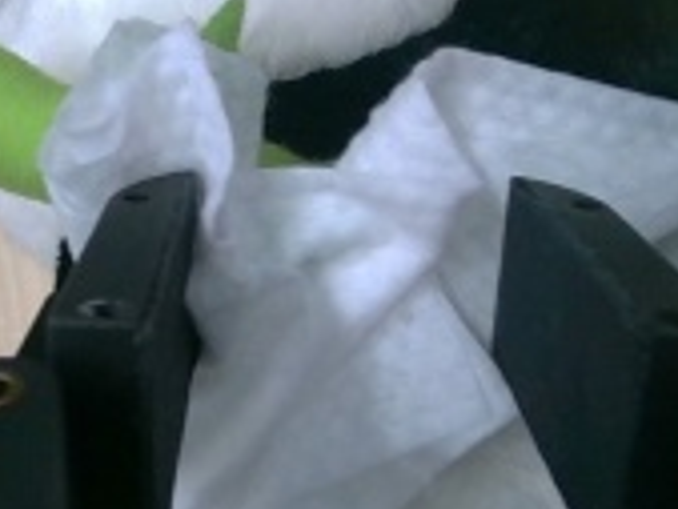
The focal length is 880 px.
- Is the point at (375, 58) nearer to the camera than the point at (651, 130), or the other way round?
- The point at (651, 130).
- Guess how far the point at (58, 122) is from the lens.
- About 10.2 centimetres.
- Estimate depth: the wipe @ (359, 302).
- About 10.1 centimetres.
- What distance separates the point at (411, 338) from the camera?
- About 10.6 centimetres.
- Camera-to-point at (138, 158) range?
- About 10.2 centimetres.
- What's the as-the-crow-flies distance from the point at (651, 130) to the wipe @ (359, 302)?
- About 3.7 centimetres.
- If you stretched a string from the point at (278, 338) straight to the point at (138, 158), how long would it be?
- About 2.7 centimetres.
